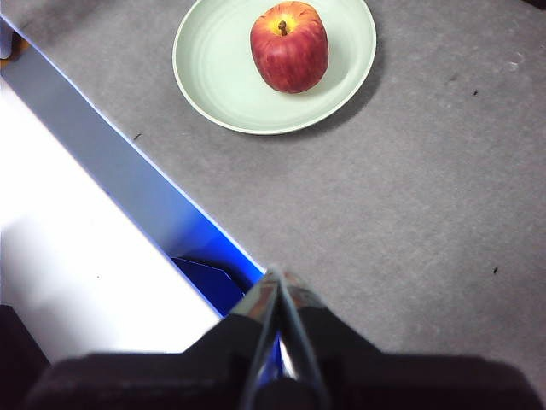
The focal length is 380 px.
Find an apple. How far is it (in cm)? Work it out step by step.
Position in the image: (288, 40)
Edge pixels: (255, 62), (325, 33)
Apparent size = √((325 − 255)² + (62 − 33)²) = 76 px
Actual size ≈ 6.5 cm
Distance = focal length × actual size / apparent size = 380 × 6.5 / 76 = 32.5 cm
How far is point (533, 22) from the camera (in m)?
0.377
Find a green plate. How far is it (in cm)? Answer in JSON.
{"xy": [217, 74], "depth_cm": 40.0}
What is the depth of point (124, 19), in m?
0.437
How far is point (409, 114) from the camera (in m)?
0.362
